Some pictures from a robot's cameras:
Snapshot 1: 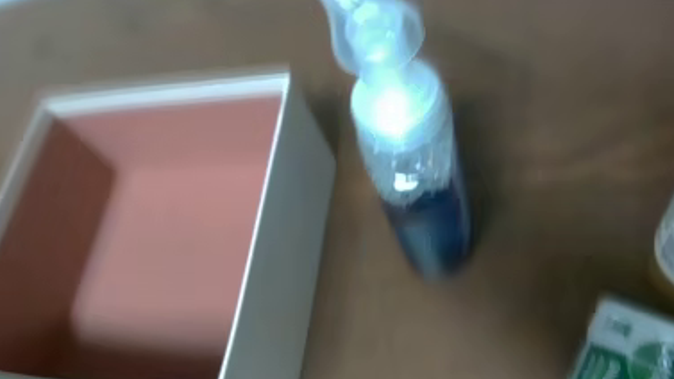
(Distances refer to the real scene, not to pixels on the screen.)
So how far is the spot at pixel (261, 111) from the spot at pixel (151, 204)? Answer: 12.2 cm
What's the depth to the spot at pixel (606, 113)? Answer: 36.0 cm
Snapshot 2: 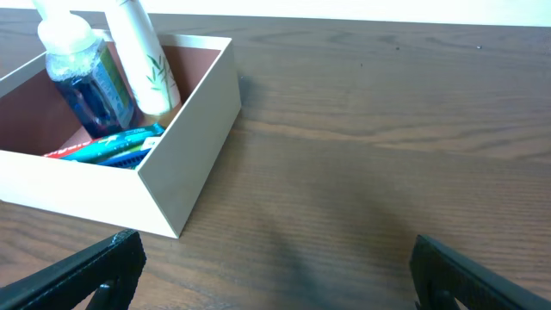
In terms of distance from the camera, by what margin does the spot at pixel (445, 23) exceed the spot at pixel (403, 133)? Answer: 19.6 cm
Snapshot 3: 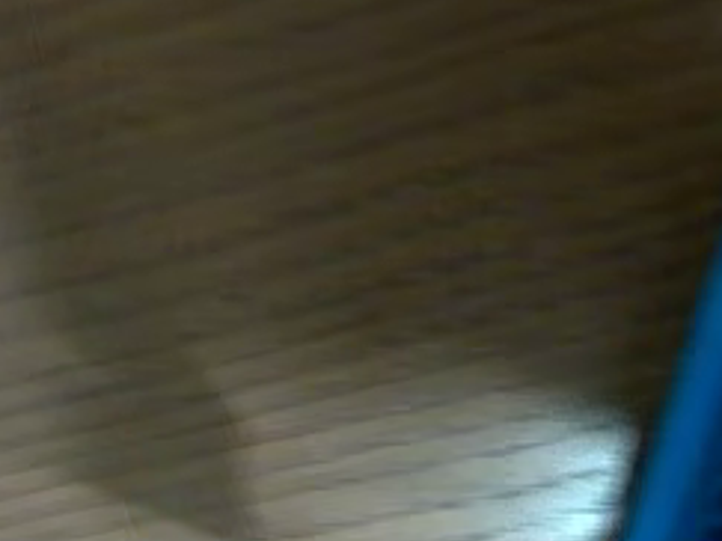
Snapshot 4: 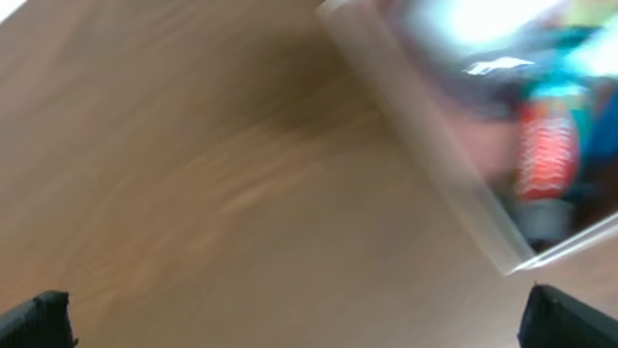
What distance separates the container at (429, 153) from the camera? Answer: 35.4 cm
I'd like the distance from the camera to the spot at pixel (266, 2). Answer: 41.5 cm
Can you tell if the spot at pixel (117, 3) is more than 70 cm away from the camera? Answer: nope
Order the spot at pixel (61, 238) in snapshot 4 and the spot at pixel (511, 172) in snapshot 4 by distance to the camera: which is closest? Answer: the spot at pixel (511, 172) in snapshot 4
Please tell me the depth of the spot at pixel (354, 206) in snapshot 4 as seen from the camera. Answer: 36.4 cm
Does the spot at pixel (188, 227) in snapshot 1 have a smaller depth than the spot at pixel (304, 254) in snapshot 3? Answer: nope
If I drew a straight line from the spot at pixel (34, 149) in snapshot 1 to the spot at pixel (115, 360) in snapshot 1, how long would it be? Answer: 15.1 cm
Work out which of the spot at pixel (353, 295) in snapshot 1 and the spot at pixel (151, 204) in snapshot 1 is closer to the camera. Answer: the spot at pixel (353, 295) in snapshot 1
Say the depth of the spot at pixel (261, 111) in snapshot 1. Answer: 37.2 cm
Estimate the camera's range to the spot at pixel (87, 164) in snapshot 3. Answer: 9.7 cm
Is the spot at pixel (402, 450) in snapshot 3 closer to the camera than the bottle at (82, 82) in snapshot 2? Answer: yep
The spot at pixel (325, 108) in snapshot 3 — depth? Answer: 9.1 cm
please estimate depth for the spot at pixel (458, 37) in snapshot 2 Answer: 47.7 cm
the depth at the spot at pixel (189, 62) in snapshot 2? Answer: 32.8 cm
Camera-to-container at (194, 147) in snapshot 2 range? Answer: 24.8 cm
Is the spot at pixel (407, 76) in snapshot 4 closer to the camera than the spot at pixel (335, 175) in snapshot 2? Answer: nope
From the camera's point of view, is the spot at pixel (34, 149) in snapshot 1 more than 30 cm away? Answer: yep
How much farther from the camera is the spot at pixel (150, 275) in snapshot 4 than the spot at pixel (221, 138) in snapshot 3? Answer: 30.8 cm
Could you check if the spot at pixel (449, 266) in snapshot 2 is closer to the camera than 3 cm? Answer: nope
